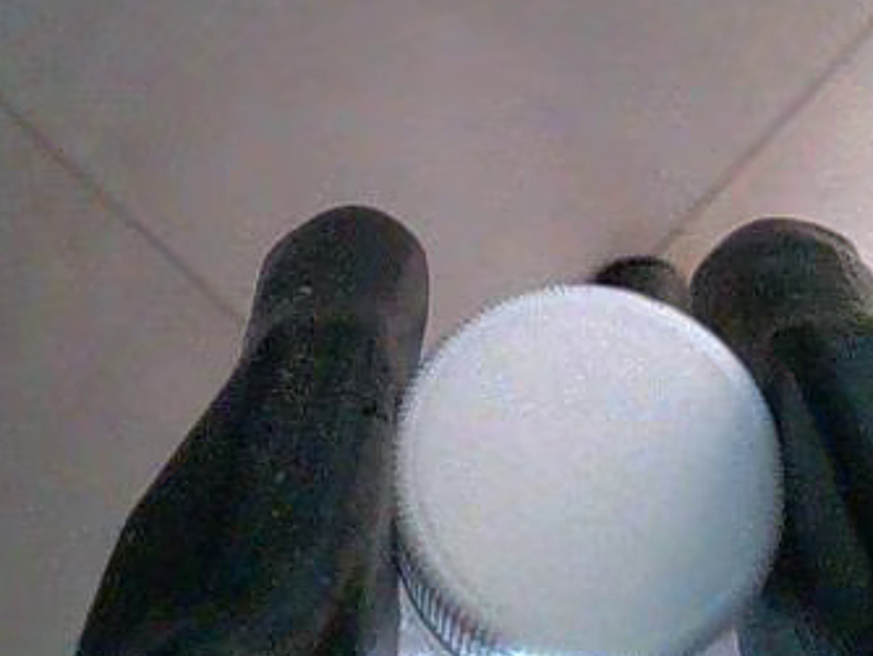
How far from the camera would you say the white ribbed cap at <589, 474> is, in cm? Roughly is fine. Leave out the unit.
7
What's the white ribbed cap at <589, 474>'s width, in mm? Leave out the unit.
28
